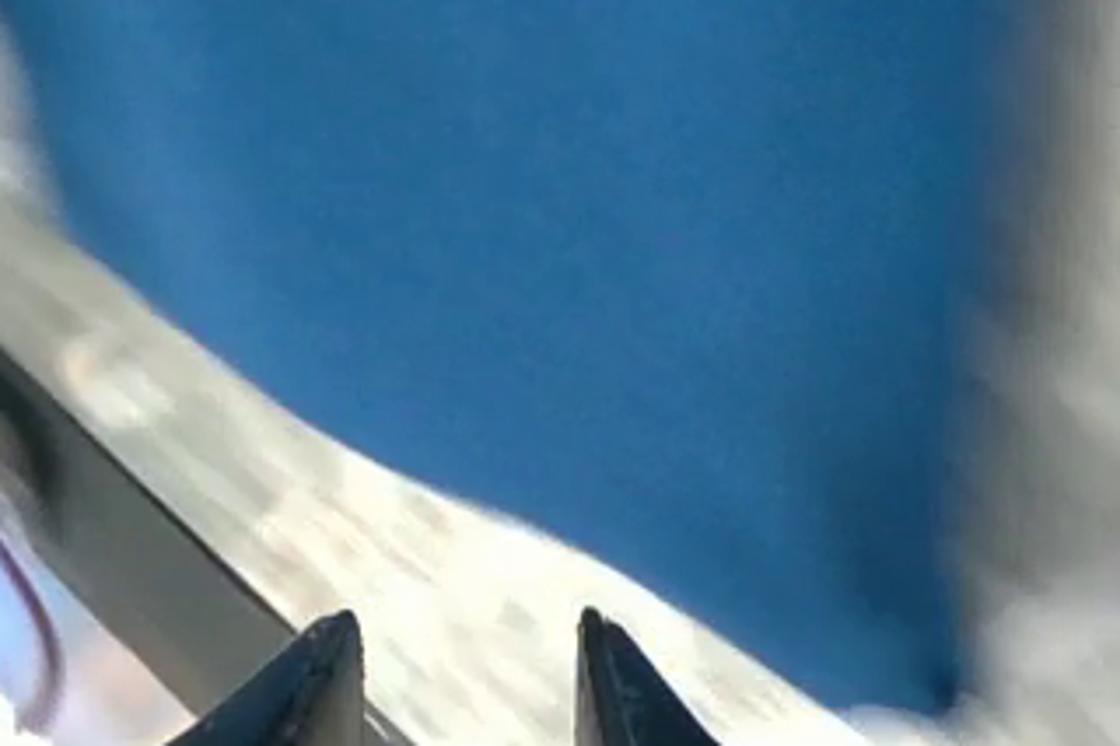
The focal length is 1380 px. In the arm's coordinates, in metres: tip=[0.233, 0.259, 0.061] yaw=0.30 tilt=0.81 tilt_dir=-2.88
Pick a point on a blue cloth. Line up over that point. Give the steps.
Blue cloth: at (512, 26)
Where the gripper would land: (739, 439)
Gap right in the picture ≈ -0.039 m
Gap up in the picture ≈ 0.040 m
Picture right, in the arm's axes = (cos(yaw), sin(yaw)) = (cos(0.30), sin(0.30)) = (0.955, 0.296)
Picture up, in the arm's axes = (-sin(yaw), cos(yaw)) = (-0.296, 0.955)
Move = gap right × picture right + gap up × picture up = -0.039 × (0.955, 0.296) + 0.040 × (-0.296, 0.955) = (-0.049, 0.027) m
Goal = tip + move = (0.233, 0.259) + (-0.049, 0.027) = (0.184, 0.286) m
Length of the move = √((-0.049)² + 0.027²) = 0.056 m
Lined up before the move (within 0.02 m)? 0.056 ≥ 0.02, so no
